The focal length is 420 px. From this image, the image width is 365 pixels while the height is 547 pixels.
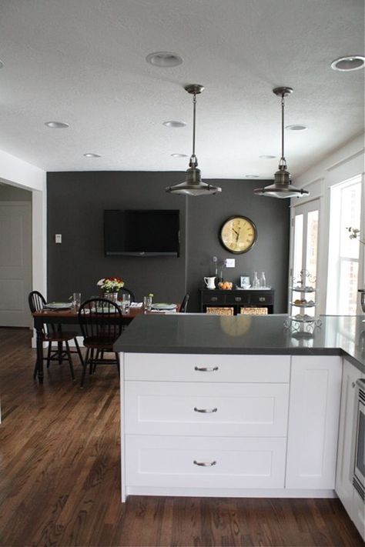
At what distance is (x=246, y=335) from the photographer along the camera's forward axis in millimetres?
2496

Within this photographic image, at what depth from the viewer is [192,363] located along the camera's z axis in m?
2.24

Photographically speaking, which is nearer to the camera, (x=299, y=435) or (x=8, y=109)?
(x=299, y=435)

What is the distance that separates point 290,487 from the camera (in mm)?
2293

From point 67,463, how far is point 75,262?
3.72 m

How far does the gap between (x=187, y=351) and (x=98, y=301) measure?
230 centimetres

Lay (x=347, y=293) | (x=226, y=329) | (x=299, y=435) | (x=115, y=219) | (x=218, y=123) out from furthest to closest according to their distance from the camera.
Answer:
(x=115, y=219)
(x=347, y=293)
(x=218, y=123)
(x=226, y=329)
(x=299, y=435)

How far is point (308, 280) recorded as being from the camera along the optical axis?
5.30 meters

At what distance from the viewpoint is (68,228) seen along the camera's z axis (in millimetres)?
6109

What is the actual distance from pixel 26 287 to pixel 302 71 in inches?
239

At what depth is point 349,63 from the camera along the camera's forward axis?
2297 millimetres

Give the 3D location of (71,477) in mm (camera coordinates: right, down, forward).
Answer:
(-688, 1262, 2611)

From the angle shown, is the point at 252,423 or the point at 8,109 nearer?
the point at 252,423

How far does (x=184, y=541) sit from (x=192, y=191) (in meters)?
1.99

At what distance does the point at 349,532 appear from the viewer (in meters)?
2.13

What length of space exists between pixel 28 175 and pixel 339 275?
156 inches

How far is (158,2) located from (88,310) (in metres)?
3.38

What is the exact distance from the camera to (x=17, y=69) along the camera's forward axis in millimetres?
2449

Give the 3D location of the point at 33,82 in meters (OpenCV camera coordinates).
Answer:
(-0.94, -1.20, 2.65)

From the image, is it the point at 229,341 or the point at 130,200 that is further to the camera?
the point at 130,200

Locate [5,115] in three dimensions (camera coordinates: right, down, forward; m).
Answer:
(-1.38, -1.24, 3.31)

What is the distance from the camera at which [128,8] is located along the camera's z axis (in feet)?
5.90

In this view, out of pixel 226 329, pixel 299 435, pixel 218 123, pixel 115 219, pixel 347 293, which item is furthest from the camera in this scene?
pixel 115 219
